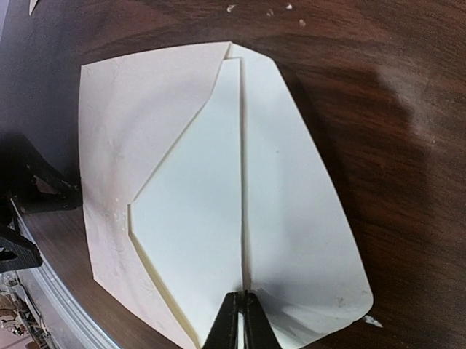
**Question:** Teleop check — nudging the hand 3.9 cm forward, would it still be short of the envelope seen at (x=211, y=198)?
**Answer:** Nope.

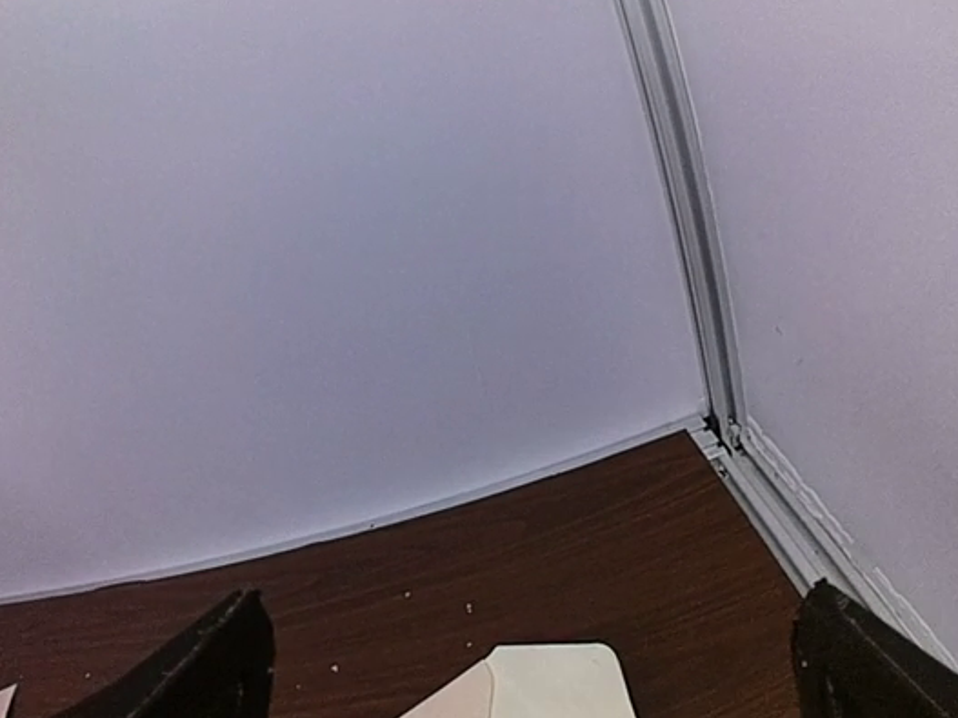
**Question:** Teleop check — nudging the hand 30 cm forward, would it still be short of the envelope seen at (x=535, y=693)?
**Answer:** Nope.

